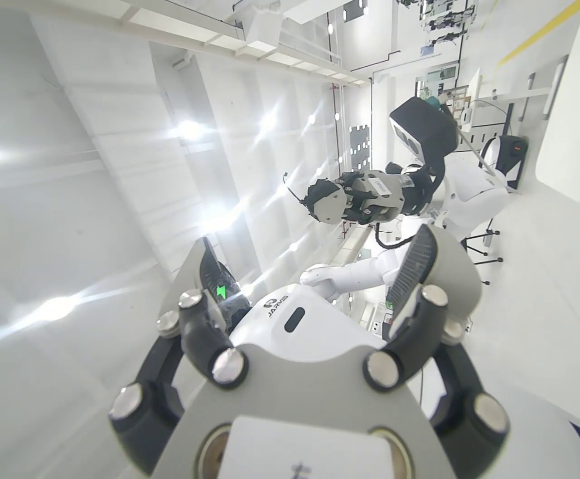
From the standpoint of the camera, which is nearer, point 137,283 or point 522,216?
point 522,216

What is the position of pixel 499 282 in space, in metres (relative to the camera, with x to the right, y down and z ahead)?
(2.136, 0.654, 2.251)

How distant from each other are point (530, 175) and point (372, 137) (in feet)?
16.62

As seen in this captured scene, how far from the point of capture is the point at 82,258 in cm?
231.5

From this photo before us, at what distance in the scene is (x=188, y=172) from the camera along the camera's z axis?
2.90 metres

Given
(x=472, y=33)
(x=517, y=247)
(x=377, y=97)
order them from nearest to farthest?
1. (x=517, y=247)
2. (x=472, y=33)
3. (x=377, y=97)

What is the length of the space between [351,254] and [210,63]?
6067 mm

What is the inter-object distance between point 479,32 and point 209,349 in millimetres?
6344

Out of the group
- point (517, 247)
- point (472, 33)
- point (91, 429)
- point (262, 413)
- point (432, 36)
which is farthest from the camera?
point (432, 36)

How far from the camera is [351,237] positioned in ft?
24.31

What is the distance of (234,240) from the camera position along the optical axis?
4207mm

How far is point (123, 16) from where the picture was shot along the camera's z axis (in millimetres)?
1926

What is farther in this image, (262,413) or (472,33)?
(472,33)

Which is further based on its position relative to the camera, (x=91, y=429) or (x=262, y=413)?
(x=91, y=429)

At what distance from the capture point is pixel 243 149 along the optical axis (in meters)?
3.99

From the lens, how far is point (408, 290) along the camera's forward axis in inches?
3.50

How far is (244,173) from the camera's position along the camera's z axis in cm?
402.5

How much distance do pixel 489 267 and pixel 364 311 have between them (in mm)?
4565

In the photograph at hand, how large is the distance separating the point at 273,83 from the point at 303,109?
1.11m

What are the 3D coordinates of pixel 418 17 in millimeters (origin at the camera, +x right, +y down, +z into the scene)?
(2748, -5122, 5031)

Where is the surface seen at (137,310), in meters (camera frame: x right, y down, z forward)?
(-2.406, 1.230, 2.864)

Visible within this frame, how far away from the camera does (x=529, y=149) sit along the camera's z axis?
205.9 centimetres

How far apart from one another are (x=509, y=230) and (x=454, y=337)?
3118 mm
